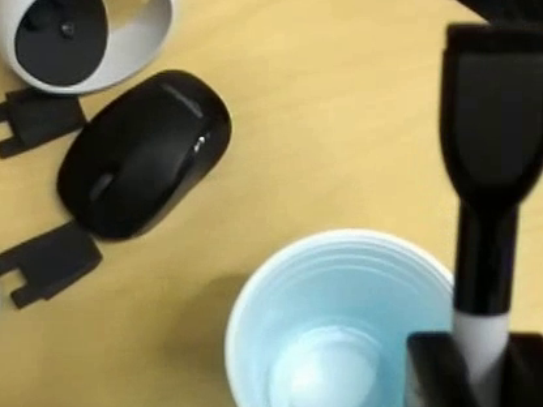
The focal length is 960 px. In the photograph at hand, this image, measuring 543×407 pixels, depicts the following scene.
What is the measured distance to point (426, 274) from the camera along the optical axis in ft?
1.203

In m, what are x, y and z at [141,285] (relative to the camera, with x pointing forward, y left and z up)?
(0.482, 0.065, -0.041)

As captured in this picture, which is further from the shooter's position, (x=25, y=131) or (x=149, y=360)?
(x=25, y=131)

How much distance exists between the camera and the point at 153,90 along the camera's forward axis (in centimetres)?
48.6

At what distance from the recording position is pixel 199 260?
0.487 metres

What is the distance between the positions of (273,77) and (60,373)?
0.191 meters

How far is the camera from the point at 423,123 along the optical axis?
0.514 m

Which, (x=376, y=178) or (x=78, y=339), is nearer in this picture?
(x=78, y=339)

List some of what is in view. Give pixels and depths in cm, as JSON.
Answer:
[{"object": "sharpie", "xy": [490, 236], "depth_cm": 16.2}]

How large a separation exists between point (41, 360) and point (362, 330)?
0.517ft

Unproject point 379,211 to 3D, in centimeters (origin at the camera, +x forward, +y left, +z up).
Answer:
(49.7, -5.6, -0.5)

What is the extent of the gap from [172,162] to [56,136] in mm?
74

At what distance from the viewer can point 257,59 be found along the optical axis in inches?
20.68

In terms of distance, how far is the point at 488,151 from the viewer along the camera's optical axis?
0.519ft

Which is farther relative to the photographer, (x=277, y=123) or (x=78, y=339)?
(x=277, y=123)

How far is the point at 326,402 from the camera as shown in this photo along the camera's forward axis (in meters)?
0.451

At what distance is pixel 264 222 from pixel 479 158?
339mm

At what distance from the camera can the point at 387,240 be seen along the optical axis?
36.6 cm
